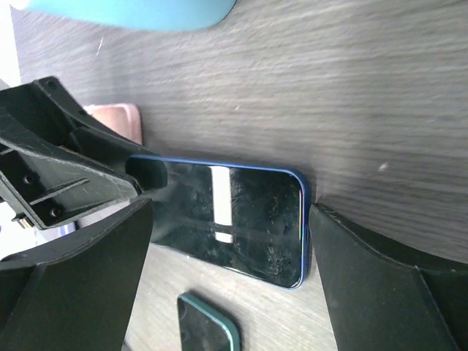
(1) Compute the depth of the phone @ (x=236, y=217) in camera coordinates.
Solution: Roughly 177 millimeters
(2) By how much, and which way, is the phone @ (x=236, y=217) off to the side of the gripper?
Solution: Right by 4 millimeters
